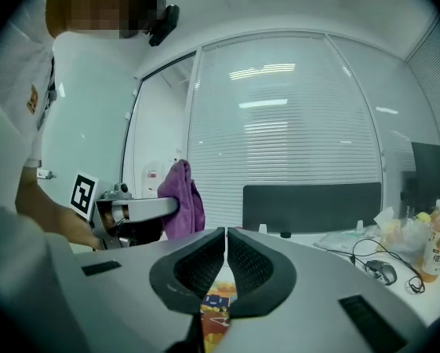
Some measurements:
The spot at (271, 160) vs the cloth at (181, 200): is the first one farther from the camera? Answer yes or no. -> Yes
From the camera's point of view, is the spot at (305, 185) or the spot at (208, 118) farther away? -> The spot at (208, 118)
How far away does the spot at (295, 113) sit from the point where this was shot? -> 21.8 in
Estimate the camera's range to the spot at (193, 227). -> 6.8 in
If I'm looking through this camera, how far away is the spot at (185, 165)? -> 7.0 in
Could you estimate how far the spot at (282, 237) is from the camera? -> 19.5 in
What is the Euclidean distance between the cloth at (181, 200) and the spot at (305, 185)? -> 22.3 in
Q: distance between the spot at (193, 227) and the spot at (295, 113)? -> 29.6 in
